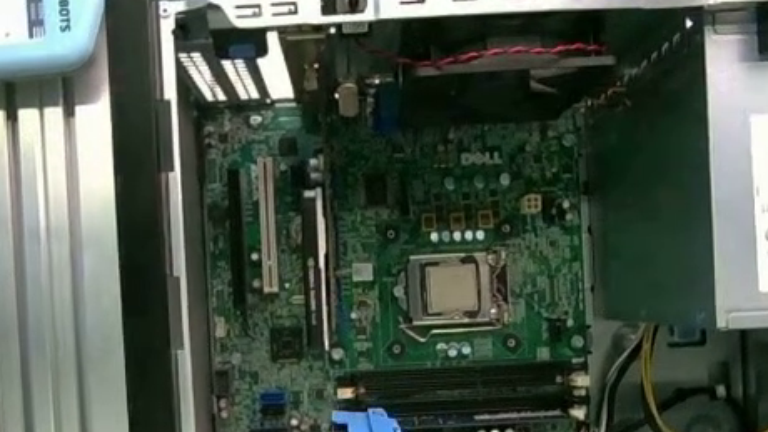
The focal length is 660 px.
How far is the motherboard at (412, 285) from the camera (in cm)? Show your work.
Real span ≈ 24.3 cm
Edges: (209, 292), (583, 280)
Span in the image = √((583 - 209)² + (292 - 280)²) = 374 px
Depth = focal length · real span / span in the image = 660 · 24.3 / 374 = 42.9 cm
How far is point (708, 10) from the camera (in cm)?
28.5
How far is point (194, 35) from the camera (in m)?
0.298
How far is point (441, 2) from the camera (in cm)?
27.3
